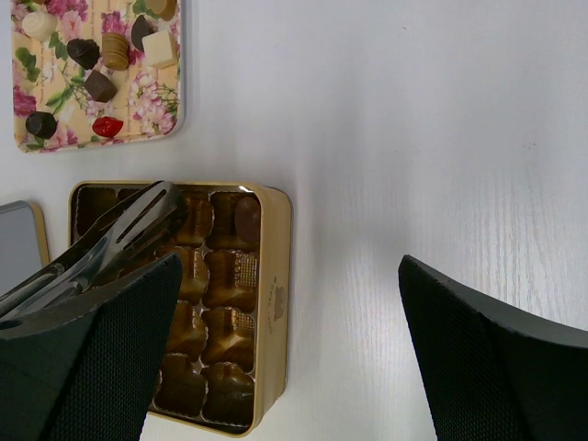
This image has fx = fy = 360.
Q: To line up with the gold box at pixel 93,197, should the gripper slide right or left?
A: left
Q: Horizontally, does moving the gripper right lead away from the tray at pixel 48,80? Answer yes or no.
A: yes
Q: With the gripper not moving, is it right or left that the dark round chocolate at pixel 41,124 must go in the image to align with it?
A: right
Q: Relative to the photo, should the gold box at pixel 93,197 be pushed down or up so it arrives at the dark round chocolate at pixel 41,124?
A: up
Q: Moving the tray at pixel 48,80 toward the gold box at pixel 93,197: up or down, as seen in the picture?
A: down
